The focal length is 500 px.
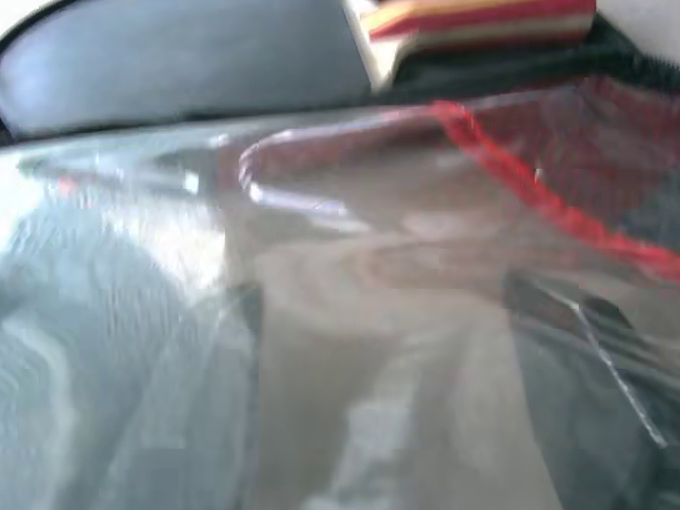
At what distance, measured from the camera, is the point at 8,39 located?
0.732ft

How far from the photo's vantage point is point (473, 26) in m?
0.21

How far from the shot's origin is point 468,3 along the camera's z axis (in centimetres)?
20.7

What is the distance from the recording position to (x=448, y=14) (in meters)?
0.21

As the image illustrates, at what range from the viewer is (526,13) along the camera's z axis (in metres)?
0.21

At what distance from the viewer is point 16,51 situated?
218mm
